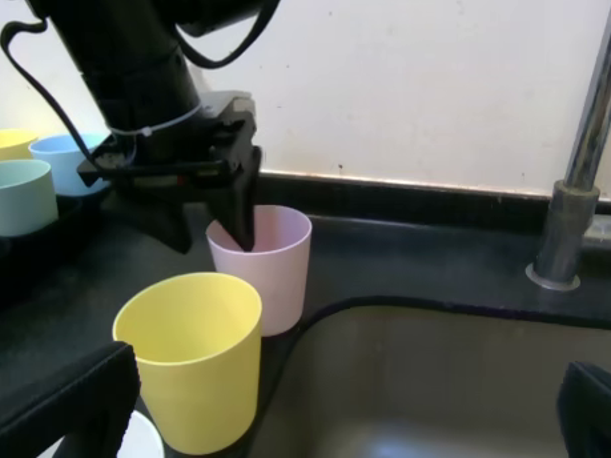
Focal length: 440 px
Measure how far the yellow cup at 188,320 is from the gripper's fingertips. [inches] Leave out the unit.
7.8
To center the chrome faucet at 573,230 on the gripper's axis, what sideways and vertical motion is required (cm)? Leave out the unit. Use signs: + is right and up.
(18.7, -10.5)
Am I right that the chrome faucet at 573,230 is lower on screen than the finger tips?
no
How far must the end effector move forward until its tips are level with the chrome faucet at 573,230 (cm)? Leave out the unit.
25.7
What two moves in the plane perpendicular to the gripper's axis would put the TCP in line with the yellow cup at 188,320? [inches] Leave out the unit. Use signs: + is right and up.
(-4.0, -4.1)
